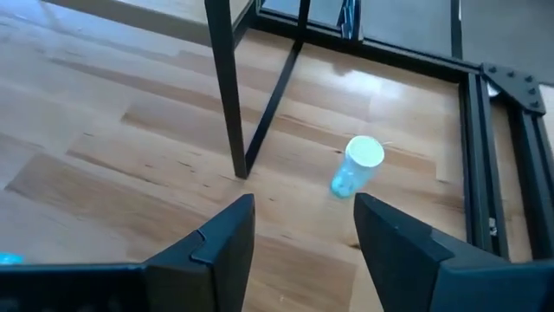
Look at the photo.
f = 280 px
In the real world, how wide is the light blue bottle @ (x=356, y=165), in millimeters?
Around 25 mm.

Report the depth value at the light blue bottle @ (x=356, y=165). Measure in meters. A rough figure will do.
Around 0.20 m.

